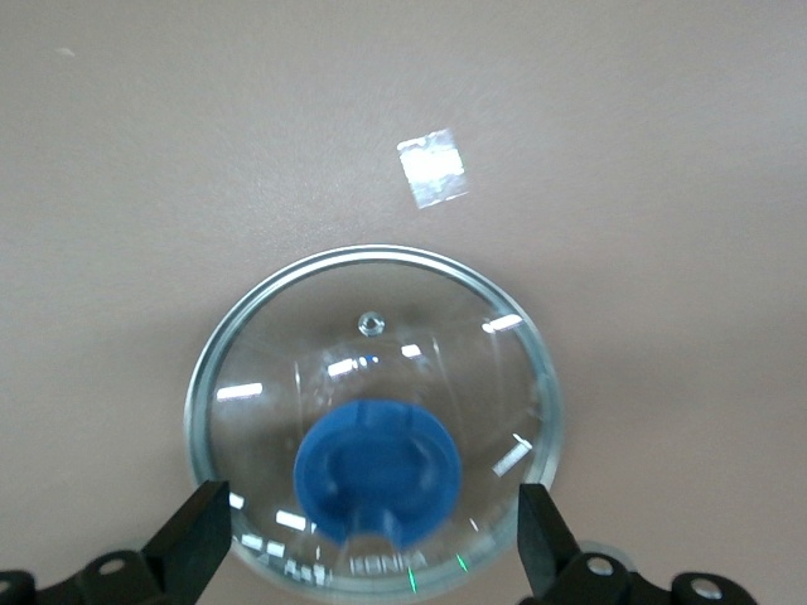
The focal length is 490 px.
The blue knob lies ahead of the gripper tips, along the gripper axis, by 1.0 inches.
